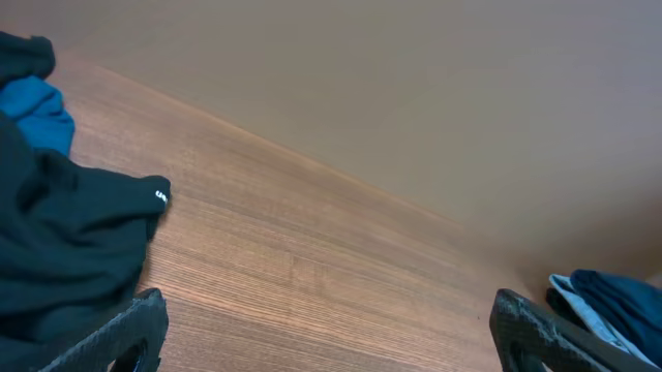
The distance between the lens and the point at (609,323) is 55.0 cm.
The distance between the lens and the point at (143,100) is 50.7 cm.
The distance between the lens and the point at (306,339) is 30.3 cm.
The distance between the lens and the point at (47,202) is 27.2 cm.
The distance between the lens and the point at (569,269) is 84.7 cm.
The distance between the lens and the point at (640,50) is 56.3 cm.
